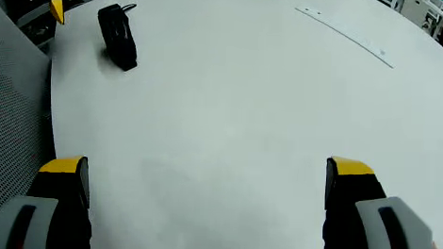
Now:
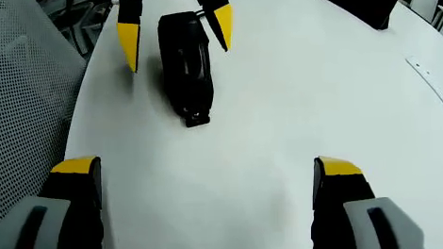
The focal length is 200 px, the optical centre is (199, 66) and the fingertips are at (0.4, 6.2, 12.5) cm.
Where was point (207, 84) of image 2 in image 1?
[131, 42]
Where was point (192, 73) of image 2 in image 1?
[120, 34]
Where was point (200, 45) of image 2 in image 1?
[122, 21]
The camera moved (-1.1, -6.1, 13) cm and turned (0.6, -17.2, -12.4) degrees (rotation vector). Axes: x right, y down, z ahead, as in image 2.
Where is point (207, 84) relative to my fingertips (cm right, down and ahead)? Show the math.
Match in image 1: (131, 42)
Lens distortion: small
With the camera's turn undone = (131, 42) rotated by (-0.6, 17.2, 12.4) degrees = (199, 38)
Disparity in y = 38 - 84 = -46 px
Pixels from centre = 38 - 66 = -28 px
Depth = (focal length · move down - pixels from centre · move ahead) / disparity = (200 · (-6.1) - (-28) · 13) / (-46) = (-1220 - (-364)) / (-46) = -856 / (-46) = 18.6 cm
Right of the camera = (x - centre x) · depth / focal length = (207 - 199) · 18.6 / 200 = 0.7 cm
Down from the camera = (y - centre y) · depth / focal length = (84 - 66) · 18.6 / 200 = 1.7 cm
From the fingertips = (right, down, depth) - fingertips = (0.7, 1.7, 18.6) - (0.4, 6.2, 12.5) = (0.3, -4.5, 6.1) cm
Between the fingers? no
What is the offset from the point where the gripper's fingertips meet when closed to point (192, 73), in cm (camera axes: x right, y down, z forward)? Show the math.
Match in image 1: (120, 34)
Lens distortion: small
With the camera's turn undone = (120, 34) rotated by (-0.6, 17.2, 12.4) degrees = (191, 29)
Disparity in y = 29 - 73 = -44 px
Pixels from centre = 29 - 66 = -37 px
Depth = (focal length · move down - pixels from centre · move ahead) / disparity = (200 · (-6.1) - (-37) · 13) / (-44) = (-1220 - (-481)) / (-44) = -739 / (-44) = 16.8 cm
Right of the camera = (x - centre x) · depth / focal length = (192 - 199) · 16.8 / 200 = -0.6 cm
Down from the camera = (y - centre y) · depth / focal length = (73 - 66) · 16.8 / 200 = 0.6 cm
From the fingertips = (right, down, depth) - fingertips = (-0.6, 0.6, 16.8) - (0.4, 6.2, 12.5) = (-1.0, -5.6, 4.3) cm
Between the fingers? no
